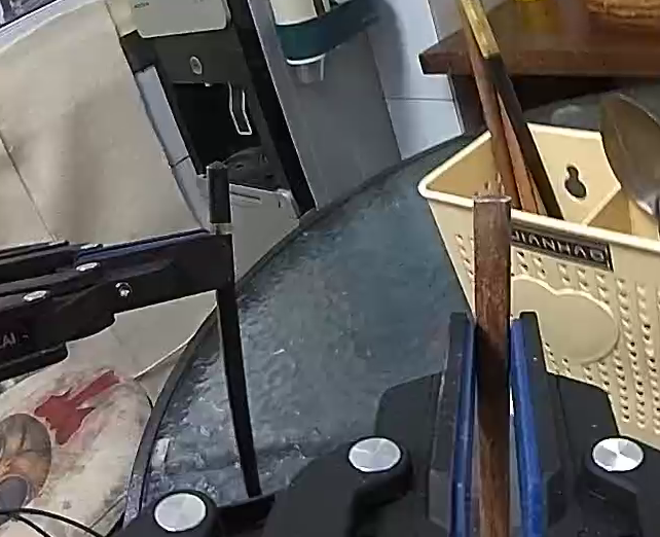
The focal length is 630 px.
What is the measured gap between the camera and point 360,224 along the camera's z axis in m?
0.617

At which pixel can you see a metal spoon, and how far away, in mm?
(649,152), 248 mm

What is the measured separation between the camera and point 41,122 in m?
1.096

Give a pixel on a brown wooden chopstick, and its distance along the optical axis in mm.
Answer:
[491, 430], 119 mm

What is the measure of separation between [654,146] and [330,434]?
0.269m

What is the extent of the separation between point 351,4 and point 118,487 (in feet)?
2.597

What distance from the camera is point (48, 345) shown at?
0.535ft

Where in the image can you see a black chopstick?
(234, 337)

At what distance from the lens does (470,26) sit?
11.45 inches

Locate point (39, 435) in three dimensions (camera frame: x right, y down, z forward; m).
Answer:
(-0.353, 0.204, 0.681)

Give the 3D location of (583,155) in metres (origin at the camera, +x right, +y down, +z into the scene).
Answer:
(0.123, -0.054, 0.289)

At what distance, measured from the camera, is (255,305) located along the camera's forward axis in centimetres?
56.4

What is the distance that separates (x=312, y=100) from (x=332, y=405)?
762 millimetres

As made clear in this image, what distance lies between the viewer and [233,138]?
120.2cm

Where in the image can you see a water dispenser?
(212,60)

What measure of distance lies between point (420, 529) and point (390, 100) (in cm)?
120.3

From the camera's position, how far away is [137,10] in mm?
1112

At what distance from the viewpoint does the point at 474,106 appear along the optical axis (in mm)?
1116

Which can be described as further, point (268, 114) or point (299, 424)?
point (268, 114)

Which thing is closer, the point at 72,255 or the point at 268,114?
the point at 72,255

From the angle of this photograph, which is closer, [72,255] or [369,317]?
[72,255]

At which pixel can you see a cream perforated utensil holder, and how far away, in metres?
[618,286], 0.226 metres
